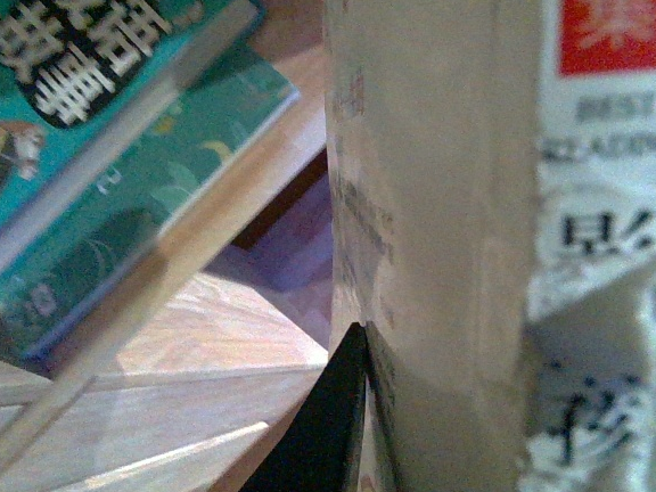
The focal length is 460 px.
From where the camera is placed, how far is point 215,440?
0.608 meters

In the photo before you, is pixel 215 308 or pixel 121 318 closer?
pixel 121 318

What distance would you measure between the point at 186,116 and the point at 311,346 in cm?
51.9

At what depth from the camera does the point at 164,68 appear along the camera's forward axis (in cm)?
24.8

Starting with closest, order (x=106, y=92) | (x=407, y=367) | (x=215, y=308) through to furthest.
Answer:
(x=407, y=367), (x=106, y=92), (x=215, y=308)

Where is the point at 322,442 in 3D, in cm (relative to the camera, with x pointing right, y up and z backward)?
(-0.1, -2.8, -6.5)

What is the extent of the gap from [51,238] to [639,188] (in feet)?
1.002

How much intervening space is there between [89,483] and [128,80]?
1.244 feet

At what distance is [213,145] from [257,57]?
0.059 metres

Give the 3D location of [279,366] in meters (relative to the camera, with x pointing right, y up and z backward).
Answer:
(-0.060, -0.149, -0.567)

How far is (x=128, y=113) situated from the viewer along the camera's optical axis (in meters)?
0.254

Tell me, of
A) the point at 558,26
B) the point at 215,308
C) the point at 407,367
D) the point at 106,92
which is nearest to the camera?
the point at 558,26

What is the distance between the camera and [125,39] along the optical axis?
24.4 centimetres

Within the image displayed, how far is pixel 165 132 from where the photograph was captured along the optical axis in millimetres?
272

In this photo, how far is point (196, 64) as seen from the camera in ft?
0.867

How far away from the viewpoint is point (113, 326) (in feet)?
0.883

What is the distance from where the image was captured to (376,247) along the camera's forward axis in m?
0.086

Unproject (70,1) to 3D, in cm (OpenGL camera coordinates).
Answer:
(-14.0, 13.2, -24.8)

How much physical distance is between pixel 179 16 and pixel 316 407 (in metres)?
0.240

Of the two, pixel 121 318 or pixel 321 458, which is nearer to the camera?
pixel 321 458

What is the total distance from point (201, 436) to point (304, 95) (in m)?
0.461

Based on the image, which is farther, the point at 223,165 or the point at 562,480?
the point at 223,165

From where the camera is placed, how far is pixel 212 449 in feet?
2.046
